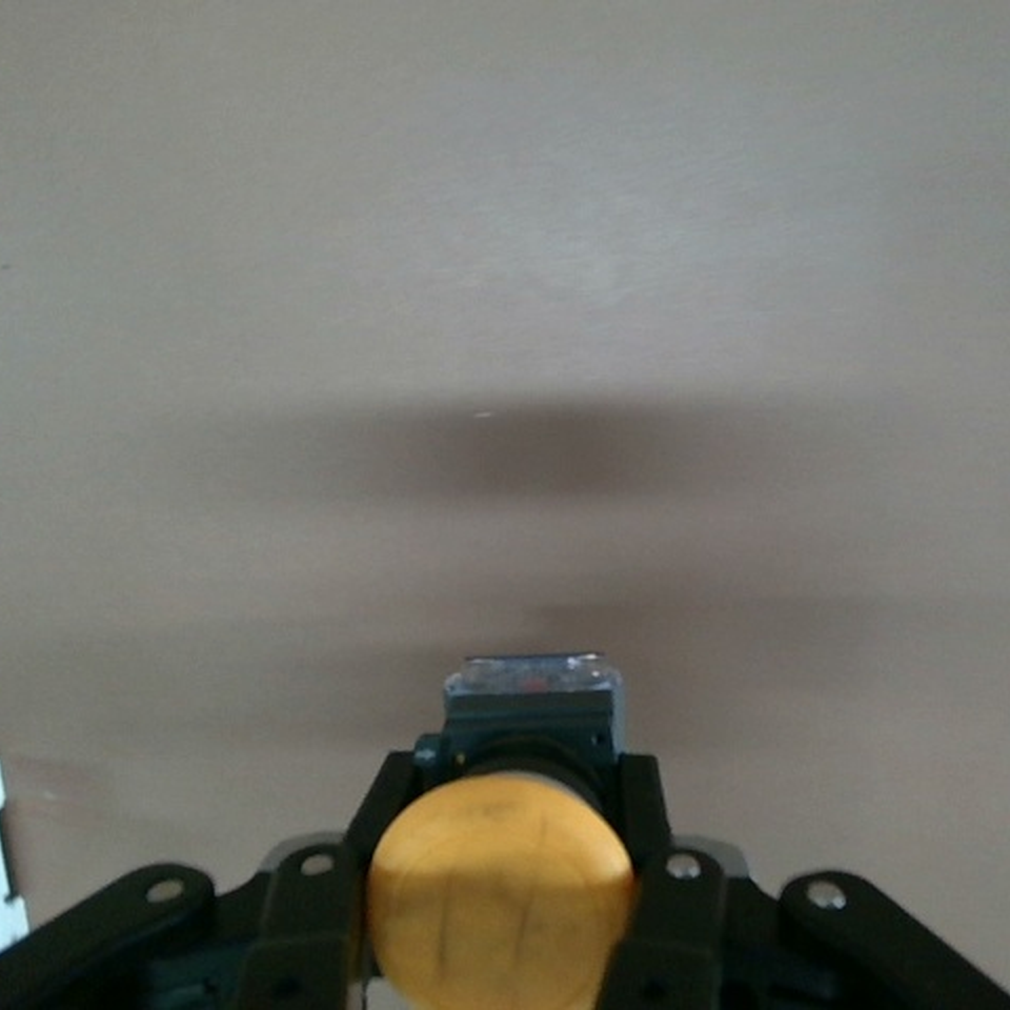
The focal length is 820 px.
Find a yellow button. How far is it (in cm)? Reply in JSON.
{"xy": [501, 884], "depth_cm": 11.1}
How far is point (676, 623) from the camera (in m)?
0.257
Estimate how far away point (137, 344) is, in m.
0.242
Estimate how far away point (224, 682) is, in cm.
26.1
